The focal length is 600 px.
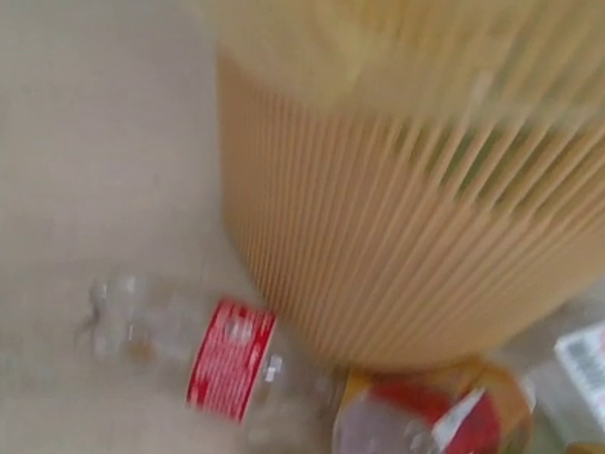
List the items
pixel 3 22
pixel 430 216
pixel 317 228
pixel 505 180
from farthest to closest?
pixel 3 22
pixel 317 228
pixel 430 216
pixel 505 180

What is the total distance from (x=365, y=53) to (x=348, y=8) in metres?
0.012

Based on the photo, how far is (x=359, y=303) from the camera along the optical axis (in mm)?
278

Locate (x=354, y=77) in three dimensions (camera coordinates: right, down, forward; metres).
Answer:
(0.014, -0.039, 0.163)

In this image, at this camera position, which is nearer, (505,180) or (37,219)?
(505,180)

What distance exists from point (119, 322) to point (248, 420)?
3.66 inches

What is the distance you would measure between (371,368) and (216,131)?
0.746 ft

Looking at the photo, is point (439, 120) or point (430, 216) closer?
point (439, 120)

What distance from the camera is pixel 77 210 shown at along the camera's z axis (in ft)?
1.306

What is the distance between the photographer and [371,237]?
23.6cm

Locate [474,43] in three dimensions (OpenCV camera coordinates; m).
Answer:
(0.039, -0.042, 0.144)

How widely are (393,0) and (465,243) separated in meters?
0.097

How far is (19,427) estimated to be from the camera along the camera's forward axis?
12.32 inches

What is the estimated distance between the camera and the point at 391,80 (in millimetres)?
158

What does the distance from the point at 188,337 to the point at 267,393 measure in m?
0.062

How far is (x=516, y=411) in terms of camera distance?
1.001 feet

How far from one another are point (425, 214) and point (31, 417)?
0.247 meters

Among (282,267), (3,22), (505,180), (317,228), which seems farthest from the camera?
(3,22)

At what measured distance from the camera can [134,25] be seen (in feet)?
1.677

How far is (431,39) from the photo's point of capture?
147 millimetres

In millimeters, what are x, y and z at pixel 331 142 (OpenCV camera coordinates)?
(10, -30, 218)

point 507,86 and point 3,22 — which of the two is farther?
point 3,22

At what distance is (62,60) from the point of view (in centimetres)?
47.6
